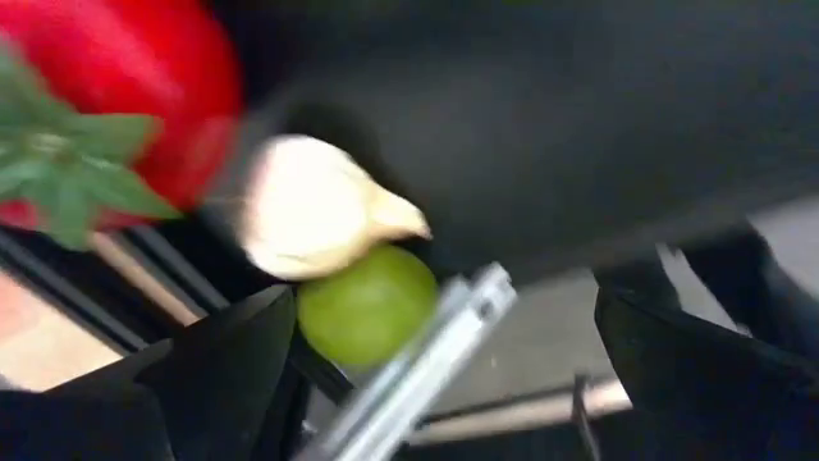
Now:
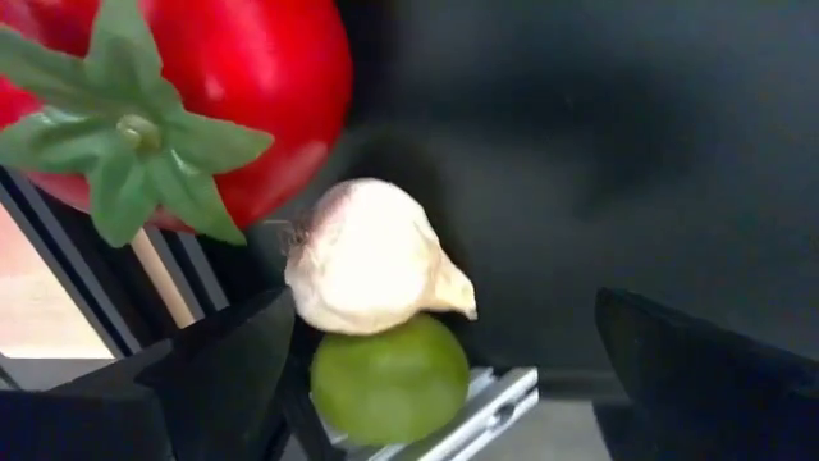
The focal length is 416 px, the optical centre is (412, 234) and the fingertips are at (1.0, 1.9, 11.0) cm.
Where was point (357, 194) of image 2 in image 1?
[276, 152]
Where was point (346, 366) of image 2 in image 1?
[323, 304]
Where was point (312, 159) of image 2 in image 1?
[216, 131]
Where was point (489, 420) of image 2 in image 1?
[473, 322]
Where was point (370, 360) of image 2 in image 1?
[344, 293]
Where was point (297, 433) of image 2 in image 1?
[317, 384]
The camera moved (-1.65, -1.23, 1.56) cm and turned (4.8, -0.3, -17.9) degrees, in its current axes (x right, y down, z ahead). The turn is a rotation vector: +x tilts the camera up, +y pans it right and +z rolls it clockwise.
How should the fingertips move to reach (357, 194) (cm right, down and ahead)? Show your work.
Match in image 1: (276, 152)
Lens distortion: small
Without the rotation = (276, 152) rotated by (-4.8, 0.3, 17.9) degrees = (306, 151)
Disparity in x = 306 − 357 = -51 px
Pixels from centre = 306 − 412 = -106 px
Depth = (focal length × move right − pixels from centre × move ahead) / disparity = (416 × (-1.65) − (-106) × 1.56) / (-51) = (-686.4 − (-165.36)) / (-51) = -521.04 / (-51) = 10.2 cm
Right of the camera = (x − centre x) × depth / focal length = (357 − 412) × 10.2 / 416 = -1.3 cm
Down from the camera = (y − centre y) × depth / focal length = (194 − 234) × 10.2 / 416 = -1.0 cm
From the fingertips = (right, down, depth) − fingertips = (-1.3, -1.0, 10.2) − (1.0, 1.9, 11.0) = (-2.3, -2.9, -0.8) cm
Would closing now pinch that exact spot? no
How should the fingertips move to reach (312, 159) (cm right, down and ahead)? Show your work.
Match in image 1: (216, 131)
Lens distortion: small
Without the rotation = (216, 131) rotated by (-4.8, 0.3, 17.9) degrees = (258, 114)
Disparity in x = 258 − 312 = -54 px
Pixels from centre = 258 − 412 = -154 px
Depth = (focal length × move right − pixels from centre × move ahead) / disparity = (416 × (-1.65) − (-154) × 1.56) / (-54) = (-686.4 − (-240.24)) / (-54) = -446.16 / (-54) = 8.3 cm
Right of the camera = (x − centre x) × depth / focal length = (312 − 412) × 8.3 / 416 = -2.0 cm
Down from the camera = (y − centre y) × depth / focal length = (159 − 234) × 8.3 / 416 = -1.5 cm
From the fingertips = (right, down, depth) − fingertips = (-2.0, -1.5, 8.3) − (1.0, 1.9, 11.0) = (-3.0, -3.4, -2.7) cm
Would closing now pinch that exact spot? no
